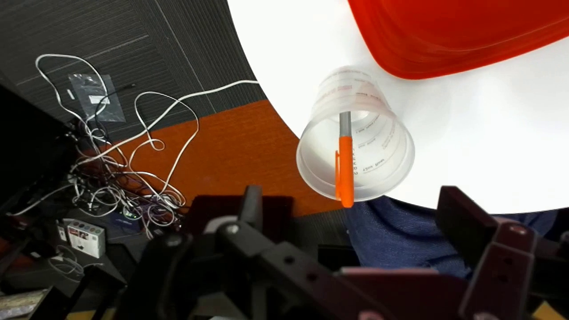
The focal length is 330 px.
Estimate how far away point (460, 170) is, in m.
0.40
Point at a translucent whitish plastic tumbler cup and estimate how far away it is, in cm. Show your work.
Pixel: (348, 90)
Edges: (299, 171), (391, 111)
Apparent size = √((391 − 299)² + (171 − 111)²) = 110 px
Real size ≈ 9.5 cm
Depth = focal length × real size / apparent size = 330 × 9.5 / 110 = 28.5 cm
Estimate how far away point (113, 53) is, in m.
1.07
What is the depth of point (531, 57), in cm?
31.2
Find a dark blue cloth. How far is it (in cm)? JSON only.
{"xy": [398, 239], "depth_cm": 54.8}
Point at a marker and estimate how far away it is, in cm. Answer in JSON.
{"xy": [344, 160], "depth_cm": 29.4}
